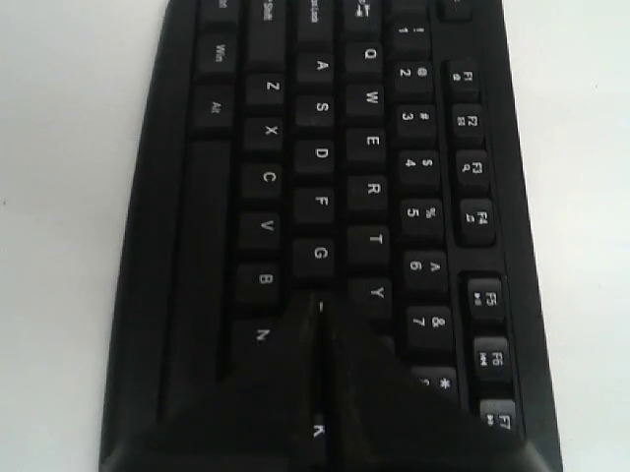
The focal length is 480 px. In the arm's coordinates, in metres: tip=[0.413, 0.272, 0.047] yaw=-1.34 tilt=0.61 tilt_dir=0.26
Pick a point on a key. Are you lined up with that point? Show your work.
Key: at (261, 36)
Where the gripper would land, going straight down: (318, 348)
Offset right in the picture ≈ -0.025 m
Offset up in the picture ≈ 0.118 m
Picture right, in the arm's axes = (cos(yaw), sin(yaw)) = (cos(-1.34), sin(-1.34)) = (0.229, -0.973)
Picture up, in the arm's axes = (-sin(yaw), cos(yaw)) = (0.973, 0.229)
Move = offset right × picture right + offset up × picture up = -0.025 × (0.229, -0.973) + 0.118 × (0.973, 0.229) = (0.109, 0.051) m
New position = tip + move = (0.413, 0.272) + (0.109, 0.051) = (0.522, 0.323) m
Distance to move = √(0.109² + 0.051²) = 0.120 m
Lined up (within 0.02 m)? 0.120 ≥ 0.02, so no
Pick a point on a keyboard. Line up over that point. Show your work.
Keyboard: at (329, 143)
Where the gripper would land, going straight down: (318, 348)
Offset right in the picture ≈ 0.002 m
Offset up in the picture ≈ 0.073 m
Picture right, in the arm's axes = (cos(yaw), sin(yaw)) = (cos(-1.34), sin(-1.34)) = (0.229, -0.973)
Picture up, in the arm's axes = (-sin(yaw), cos(yaw)) = (0.973, 0.229)
Move = offset right × picture right + offset up × picture up = 0.002 × (0.229, -0.973) + 0.073 × (0.973, 0.229) = (0.071, 0.015) m
New position = tip + move = (0.413, 0.272) + (0.071, 0.015) = (0.484, 0.287) m
Distance to move = √(0.071² + 0.015²) = 0.073 m
Already lined up (within 0.02 m)? 0.073 ≥ 0.02, so no
